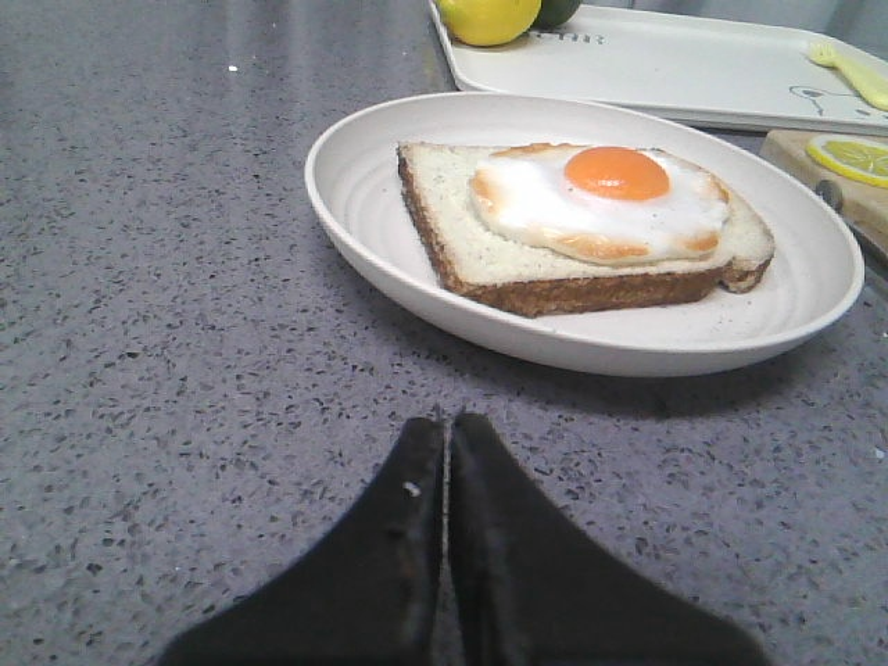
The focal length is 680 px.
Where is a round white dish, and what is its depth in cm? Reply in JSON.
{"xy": [362, 208], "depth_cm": 27.0}
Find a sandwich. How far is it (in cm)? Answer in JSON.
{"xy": [583, 224], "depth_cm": 22.8}
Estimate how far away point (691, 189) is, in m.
0.260
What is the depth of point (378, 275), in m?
0.196
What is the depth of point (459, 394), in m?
0.196
